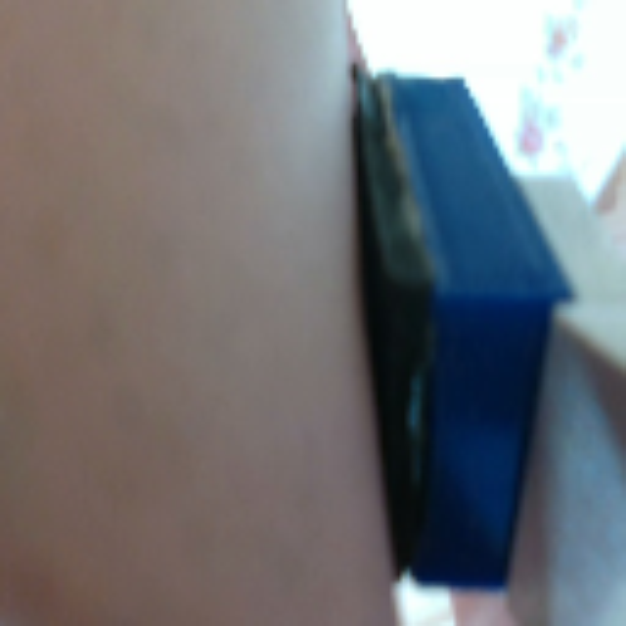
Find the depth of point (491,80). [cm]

51.7 cm

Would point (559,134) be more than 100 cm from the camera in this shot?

No

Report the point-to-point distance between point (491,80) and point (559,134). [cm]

7.6 cm

